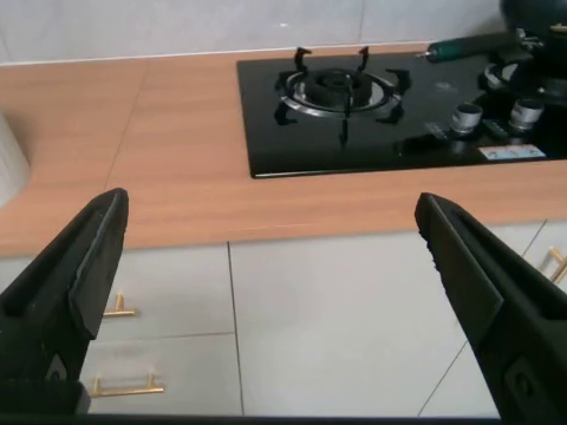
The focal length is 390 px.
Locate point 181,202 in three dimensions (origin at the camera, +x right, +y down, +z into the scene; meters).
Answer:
(-0.122, -0.012, 0.453)

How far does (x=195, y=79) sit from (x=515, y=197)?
561mm

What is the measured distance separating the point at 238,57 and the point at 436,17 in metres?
0.445

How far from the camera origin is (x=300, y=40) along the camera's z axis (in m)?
0.871

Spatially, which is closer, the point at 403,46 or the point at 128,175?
the point at 128,175

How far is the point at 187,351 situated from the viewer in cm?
62.5

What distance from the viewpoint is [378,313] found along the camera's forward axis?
605mm

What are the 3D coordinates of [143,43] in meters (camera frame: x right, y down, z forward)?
(-0.306, -0.370, 0.819)

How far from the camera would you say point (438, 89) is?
27.72 inches

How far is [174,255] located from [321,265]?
0.603 ft

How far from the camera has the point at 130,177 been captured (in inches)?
19.21

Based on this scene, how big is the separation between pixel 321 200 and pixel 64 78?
1.971ft

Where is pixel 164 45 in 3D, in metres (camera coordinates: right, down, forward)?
(-0.261, -0.367, 0.828)

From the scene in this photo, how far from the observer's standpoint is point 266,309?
562 millimetres

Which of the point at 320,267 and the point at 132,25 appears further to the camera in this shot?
the point at 132,25

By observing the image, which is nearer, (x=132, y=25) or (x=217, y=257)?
(x=217, y=257)

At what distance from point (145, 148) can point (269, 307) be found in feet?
0.957

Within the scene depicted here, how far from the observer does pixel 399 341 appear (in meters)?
0.690

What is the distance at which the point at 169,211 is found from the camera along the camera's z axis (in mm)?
440

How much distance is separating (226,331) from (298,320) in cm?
11.2

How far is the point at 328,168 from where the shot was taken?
517 mm
